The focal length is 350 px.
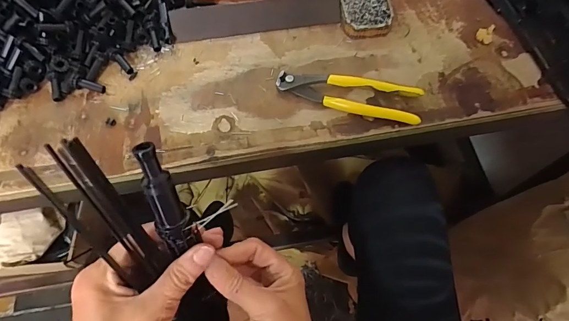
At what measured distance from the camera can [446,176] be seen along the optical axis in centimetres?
97.7

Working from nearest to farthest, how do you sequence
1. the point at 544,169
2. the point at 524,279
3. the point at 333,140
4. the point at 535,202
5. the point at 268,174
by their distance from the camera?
the point at 333,140, the point at 524,279, the point at 535,202, the point at 544,169, the point at 268,174

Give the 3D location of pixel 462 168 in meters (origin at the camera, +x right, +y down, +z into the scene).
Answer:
(0.472, 0.021, 0.936)

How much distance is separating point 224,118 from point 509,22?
374 millimetres

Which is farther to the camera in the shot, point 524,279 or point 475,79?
point 524,279

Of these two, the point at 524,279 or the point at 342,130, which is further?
the point at 524,279

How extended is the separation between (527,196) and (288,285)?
538 millimetres

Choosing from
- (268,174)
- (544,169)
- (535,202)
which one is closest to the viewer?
(535,202)

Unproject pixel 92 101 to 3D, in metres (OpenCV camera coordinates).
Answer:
(-0.231, -0.071, 0.425)

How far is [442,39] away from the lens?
0.442m

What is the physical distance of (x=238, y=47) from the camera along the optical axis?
451 mm

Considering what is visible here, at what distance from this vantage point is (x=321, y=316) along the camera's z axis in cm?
98.5

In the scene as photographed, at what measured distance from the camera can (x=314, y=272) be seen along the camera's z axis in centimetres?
101.3

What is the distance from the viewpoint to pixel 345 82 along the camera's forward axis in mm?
417

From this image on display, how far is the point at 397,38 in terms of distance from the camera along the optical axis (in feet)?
1.466

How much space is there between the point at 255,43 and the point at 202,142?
152 mm

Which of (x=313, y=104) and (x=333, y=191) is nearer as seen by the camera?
(x=313, y=104)

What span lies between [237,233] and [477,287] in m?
0.646

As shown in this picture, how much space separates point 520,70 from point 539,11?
85 mm

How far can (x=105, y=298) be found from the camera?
0.765ft

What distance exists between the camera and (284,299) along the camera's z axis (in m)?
0.274

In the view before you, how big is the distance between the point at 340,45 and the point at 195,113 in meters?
0.200

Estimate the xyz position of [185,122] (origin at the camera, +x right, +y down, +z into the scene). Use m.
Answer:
(-0.114, -0.044, 0.409)
